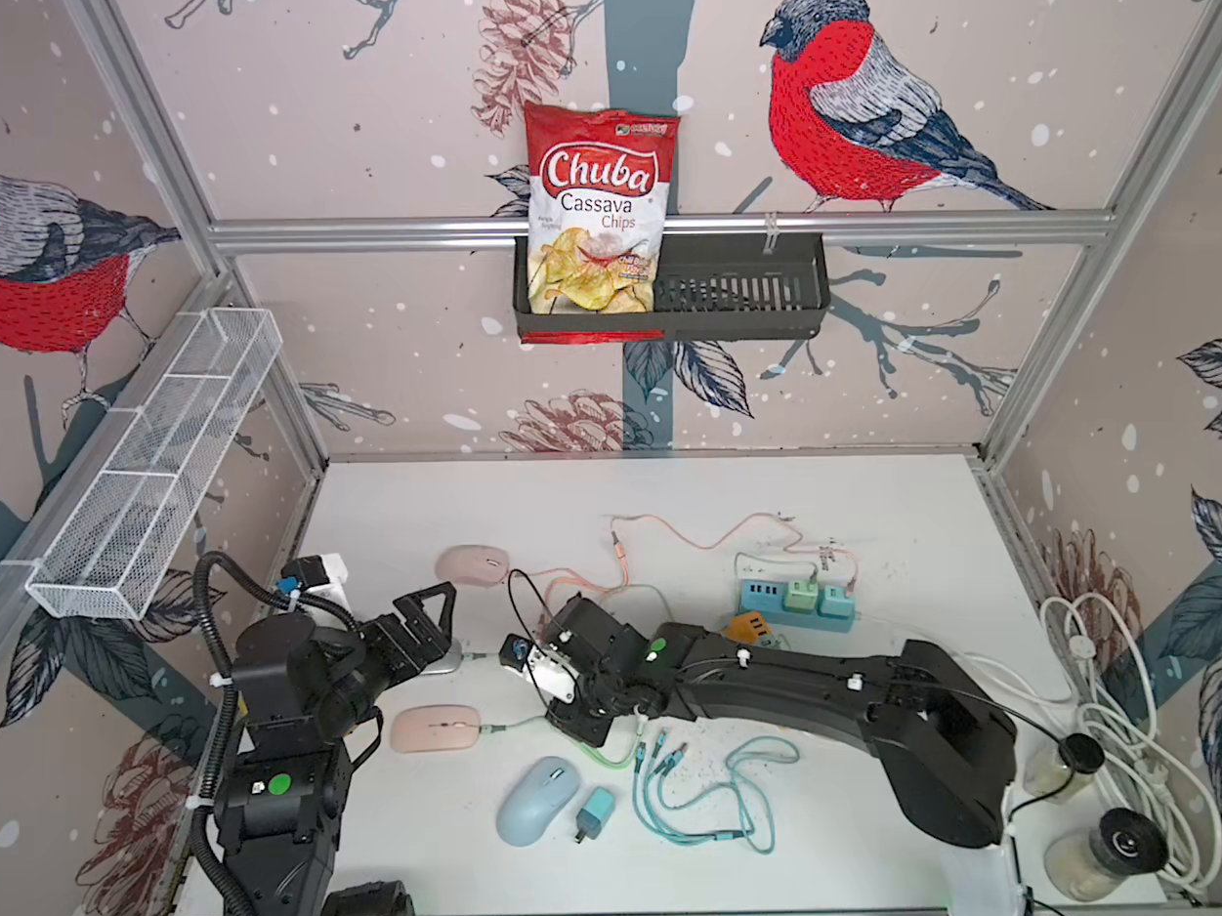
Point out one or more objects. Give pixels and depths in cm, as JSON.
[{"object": "teal charging cable", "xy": [718, 814], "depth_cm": 85.1}, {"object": "right rear frame post", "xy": [1025, 383], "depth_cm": 114.3}]
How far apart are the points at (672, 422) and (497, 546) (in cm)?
37.6
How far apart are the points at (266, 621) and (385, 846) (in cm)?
47.5
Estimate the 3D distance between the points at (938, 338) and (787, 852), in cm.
78.7
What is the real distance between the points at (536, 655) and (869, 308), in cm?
72.9
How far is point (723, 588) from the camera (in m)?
1.070
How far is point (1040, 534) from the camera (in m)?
1.152
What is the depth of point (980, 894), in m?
0.588
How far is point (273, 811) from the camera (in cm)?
50.4
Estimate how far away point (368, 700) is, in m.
0.625
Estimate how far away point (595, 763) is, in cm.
88.5
